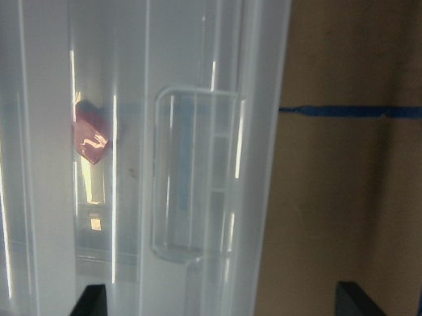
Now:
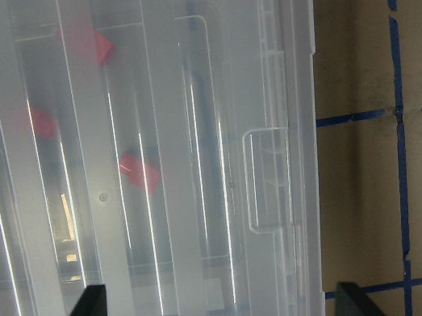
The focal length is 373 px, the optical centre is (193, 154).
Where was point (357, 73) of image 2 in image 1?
[409, 49]
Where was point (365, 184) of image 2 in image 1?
[387, 207]
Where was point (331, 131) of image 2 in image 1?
[353, 126]
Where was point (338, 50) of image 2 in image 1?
[387, 9]
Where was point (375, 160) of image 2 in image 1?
[408, 178]
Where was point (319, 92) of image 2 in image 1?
[346, 66]
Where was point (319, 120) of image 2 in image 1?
[337, 107]
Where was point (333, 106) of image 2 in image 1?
[363, 91]
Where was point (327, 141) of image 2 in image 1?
[345, 138]
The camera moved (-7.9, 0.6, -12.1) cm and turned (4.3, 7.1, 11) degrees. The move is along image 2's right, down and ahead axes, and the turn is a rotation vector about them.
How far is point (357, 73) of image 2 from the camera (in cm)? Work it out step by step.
In image 1: (409, 49)
Lens distortion: small
With the camera's turn undone = (409, 49) rotated by (-4.3, -7.1, -11) degrees = (329, 52)
Disparity in x = 329 − 357 = -28 px
Pixels from centre = 329 − 193 = 136 px
Depth = (focal length × move right − pixels from centre × move ahead) / disparity = (373 × (-7.9) − 136 × (-12.1)) / (-28) = (-2946.7 − (-1645.6)) / (-28) = -1301.1 / (-28) = 46.5 cm
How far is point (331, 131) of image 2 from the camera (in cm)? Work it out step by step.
In image 1: (353, 126)
Lens distortion: small
With the camera's turn undone = (353, 126) rotated by (-4.3, -7.1, -11) degrees = (295, 130)
Disparity in x = 295 − 331 = -36 px
Pixels from centre = 295 − 193 = 102 px
Depth = (focal length × move right − pixels from centre × move ahead) / disparity = (373 × (-7.9) − 102 × (-12.1)) / (-36) = (-2946.7 − (-1234.2)) / (-36) = -1712.5 / (-36) = 47.6 cm
